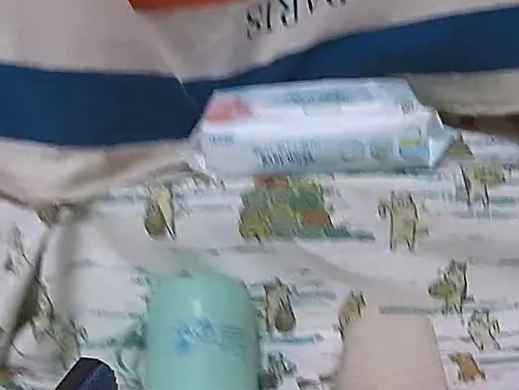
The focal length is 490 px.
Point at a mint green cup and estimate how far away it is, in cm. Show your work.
Position in the image: (200, 320)
Endpoints: (145, 336), (258, 336)
Size in the image = 258 − 145 = 113 px
True size ≈ 8.6 cm
Distance from the camera = focal length × true size / size in the image = 490 × 8.6 / 113 = 37.3 cm
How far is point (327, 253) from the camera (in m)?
0.41
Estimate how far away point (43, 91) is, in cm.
33.9
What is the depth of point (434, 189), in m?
0.40
